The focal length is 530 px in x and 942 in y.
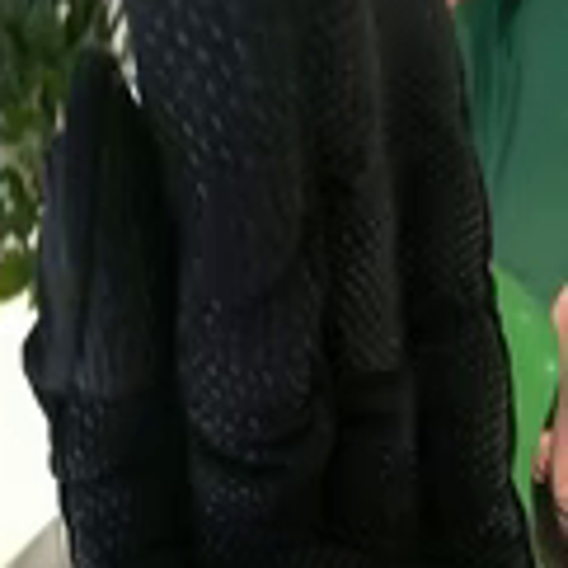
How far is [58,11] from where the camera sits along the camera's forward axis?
7.529 ft

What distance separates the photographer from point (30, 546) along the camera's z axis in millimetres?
2944

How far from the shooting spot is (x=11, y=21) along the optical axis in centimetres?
217.4

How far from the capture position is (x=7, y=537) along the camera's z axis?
105.87 inches

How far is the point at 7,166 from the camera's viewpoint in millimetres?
2326

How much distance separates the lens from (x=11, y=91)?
2231 millimetres
